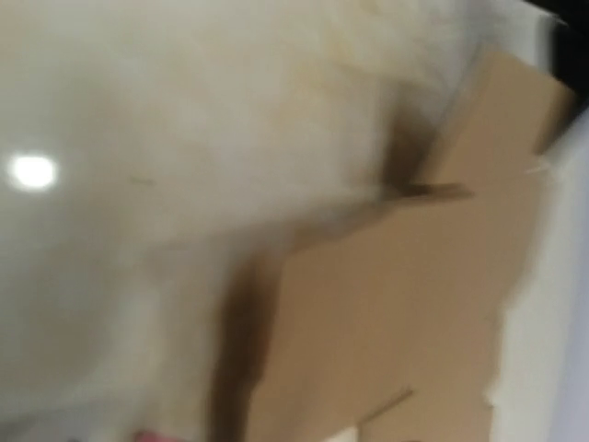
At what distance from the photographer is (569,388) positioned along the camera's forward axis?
0.540 metres

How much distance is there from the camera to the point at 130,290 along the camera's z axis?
0.117m

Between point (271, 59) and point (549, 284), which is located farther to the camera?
point (549, 284)

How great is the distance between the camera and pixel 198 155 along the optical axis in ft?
0.423

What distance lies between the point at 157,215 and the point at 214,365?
50 millimetres

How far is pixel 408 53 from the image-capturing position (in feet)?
0.675

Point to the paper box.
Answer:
(414, 295)

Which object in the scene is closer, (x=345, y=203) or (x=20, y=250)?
(x=20, y=250)

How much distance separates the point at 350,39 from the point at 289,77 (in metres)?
0.040

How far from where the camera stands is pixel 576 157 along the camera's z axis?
1.578ft

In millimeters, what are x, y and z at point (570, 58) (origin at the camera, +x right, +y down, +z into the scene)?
(144, -84, 213)

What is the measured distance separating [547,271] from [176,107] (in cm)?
39.7

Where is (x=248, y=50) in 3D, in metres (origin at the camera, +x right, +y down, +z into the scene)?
(-0.013, -0.052, 0.139)

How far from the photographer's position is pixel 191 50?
0.124 meters

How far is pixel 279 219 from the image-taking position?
0.154 meters

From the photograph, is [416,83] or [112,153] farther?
[416,83]

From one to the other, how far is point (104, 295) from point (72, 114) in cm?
4.5

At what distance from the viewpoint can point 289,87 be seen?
152mm
